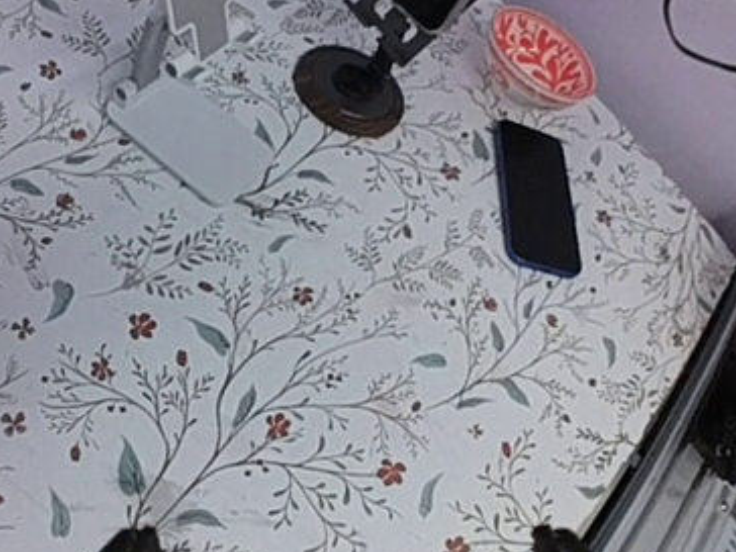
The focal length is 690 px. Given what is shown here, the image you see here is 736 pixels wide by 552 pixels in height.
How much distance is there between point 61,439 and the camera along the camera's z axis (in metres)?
0.33

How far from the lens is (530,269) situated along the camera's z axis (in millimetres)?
528

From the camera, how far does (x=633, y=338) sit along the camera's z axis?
1.781 ft

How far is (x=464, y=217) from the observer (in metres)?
0.53

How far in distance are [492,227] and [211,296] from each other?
234mm

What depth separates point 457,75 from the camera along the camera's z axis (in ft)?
2.00

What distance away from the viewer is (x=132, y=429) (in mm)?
349

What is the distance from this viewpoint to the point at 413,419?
0.42 metres

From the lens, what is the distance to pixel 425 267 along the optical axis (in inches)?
19.11

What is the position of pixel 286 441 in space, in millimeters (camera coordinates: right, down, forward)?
(-46, 94, 383)

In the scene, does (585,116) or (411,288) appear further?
(585,116)

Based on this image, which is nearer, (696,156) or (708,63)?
(708,63)

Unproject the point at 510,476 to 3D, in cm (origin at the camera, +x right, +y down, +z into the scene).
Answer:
(9.3, 13.1, 43.3)

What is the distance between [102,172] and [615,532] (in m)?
0.42

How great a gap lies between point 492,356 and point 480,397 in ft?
0.11

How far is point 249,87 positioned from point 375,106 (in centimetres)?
9.9

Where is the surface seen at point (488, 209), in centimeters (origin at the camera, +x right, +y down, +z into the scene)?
(9.6, -5.2, 54.1)

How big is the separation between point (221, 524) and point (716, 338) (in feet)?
1.55

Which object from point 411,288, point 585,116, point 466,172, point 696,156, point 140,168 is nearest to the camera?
point 140,168

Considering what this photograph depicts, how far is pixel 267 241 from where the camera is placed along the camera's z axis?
0.44 meters

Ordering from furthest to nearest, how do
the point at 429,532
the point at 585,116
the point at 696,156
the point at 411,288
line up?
the point at 696,156 → the point at 585,116 → the point at 411,288 → the point at 429,532

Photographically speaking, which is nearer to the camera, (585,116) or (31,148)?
(31,148)

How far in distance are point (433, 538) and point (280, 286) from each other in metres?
0.18
